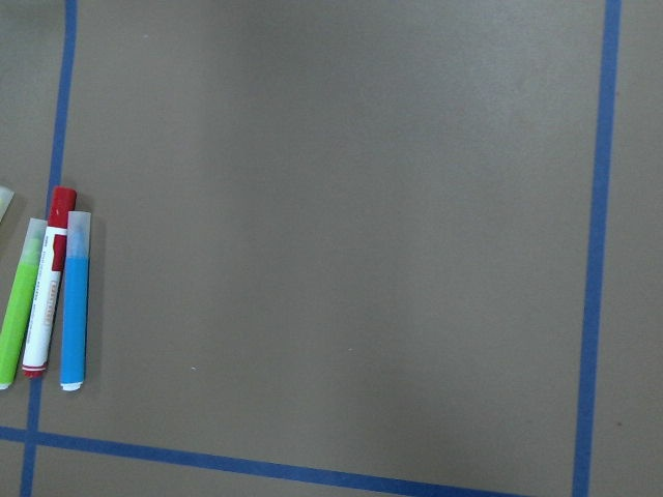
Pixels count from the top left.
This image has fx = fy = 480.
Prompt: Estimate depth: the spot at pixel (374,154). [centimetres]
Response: 34 cm.

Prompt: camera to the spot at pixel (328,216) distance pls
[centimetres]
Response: 34 cm.

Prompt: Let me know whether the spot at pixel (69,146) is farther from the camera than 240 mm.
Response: Yes.

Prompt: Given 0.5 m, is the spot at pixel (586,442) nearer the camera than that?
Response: Yes.

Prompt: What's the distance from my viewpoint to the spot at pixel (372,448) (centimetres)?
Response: 33 cm.

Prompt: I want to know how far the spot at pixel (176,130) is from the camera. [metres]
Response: 0.36 m.

